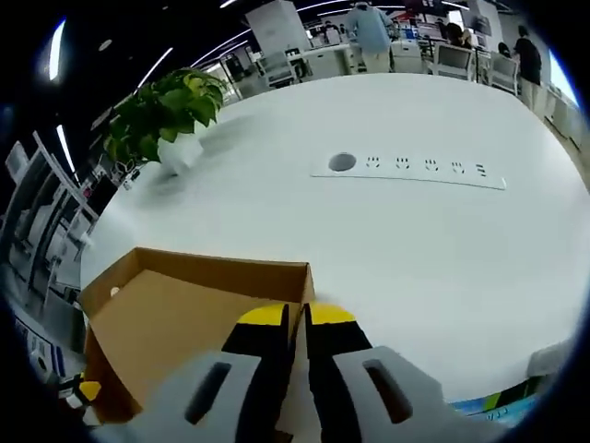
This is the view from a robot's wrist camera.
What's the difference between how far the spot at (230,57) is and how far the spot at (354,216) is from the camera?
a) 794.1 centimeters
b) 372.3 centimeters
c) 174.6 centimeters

b)

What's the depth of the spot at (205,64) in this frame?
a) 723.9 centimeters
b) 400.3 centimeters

b)

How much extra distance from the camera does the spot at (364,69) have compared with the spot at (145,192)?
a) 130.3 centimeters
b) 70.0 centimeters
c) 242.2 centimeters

a)

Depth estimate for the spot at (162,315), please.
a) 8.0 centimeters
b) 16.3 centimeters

b)

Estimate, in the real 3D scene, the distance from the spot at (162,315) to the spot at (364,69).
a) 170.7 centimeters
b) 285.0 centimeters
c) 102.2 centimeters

b)

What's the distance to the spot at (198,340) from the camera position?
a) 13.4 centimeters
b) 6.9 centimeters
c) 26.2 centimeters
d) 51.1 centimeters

a)

